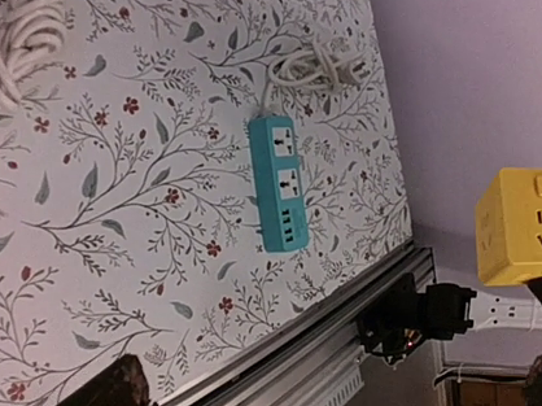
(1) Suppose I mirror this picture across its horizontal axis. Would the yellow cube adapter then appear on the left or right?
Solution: Right.
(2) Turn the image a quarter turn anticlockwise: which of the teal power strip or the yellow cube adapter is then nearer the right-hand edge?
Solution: The yellow cube adapter.
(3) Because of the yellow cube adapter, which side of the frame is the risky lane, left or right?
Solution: Right.
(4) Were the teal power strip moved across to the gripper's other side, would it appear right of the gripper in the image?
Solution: Yes.
